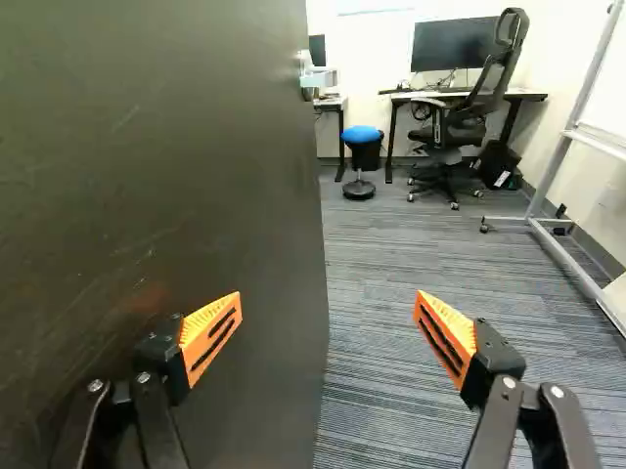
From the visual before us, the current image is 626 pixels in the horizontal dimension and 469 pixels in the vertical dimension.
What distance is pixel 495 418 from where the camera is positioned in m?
0.09

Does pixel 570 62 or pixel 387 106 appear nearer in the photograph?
pixel 570 62

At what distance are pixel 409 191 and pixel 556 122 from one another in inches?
45.52

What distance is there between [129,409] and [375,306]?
119.2 cm

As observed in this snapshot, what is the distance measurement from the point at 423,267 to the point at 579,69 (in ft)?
5.77

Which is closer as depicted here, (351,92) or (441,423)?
(441,423)

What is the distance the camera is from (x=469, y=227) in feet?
5.59

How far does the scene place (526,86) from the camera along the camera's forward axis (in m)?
2.10

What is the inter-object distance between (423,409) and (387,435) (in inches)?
6.21

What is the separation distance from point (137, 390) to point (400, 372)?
3.378 feet

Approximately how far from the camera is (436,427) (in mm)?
777

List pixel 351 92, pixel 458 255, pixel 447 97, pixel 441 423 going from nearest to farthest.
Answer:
pixel 441 423 → pixel 458 255 → pixel 447 97 → pixel 351 92

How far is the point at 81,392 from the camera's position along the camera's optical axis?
0.314 feet

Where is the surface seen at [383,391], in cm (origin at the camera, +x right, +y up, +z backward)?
(24.0, -56.3, -88.1)

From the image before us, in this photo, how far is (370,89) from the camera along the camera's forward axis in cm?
244.6

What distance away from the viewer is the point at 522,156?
6.856 feet

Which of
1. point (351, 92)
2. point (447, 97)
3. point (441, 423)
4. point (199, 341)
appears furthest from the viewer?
point (351, 92)

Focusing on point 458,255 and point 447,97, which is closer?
point 458,255

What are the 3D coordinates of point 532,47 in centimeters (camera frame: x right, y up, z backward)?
(189.9, 177.0, -198.8)

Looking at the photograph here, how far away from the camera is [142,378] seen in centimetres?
10.1

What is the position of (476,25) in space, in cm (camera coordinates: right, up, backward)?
(123.6, 173.6, -178.1)

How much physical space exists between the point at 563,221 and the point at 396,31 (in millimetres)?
2131

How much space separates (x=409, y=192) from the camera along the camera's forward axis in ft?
6.92
